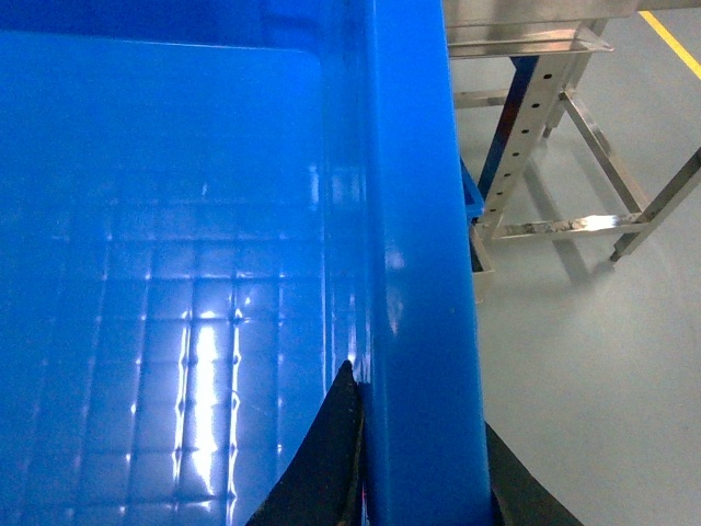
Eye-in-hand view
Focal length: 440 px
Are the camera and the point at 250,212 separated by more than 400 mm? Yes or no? no
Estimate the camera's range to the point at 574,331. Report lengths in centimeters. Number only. 116.8
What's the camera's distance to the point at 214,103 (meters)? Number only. 0.256
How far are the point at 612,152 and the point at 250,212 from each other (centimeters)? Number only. 137.0
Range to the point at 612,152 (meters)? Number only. 1.296
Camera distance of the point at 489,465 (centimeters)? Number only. 6.4
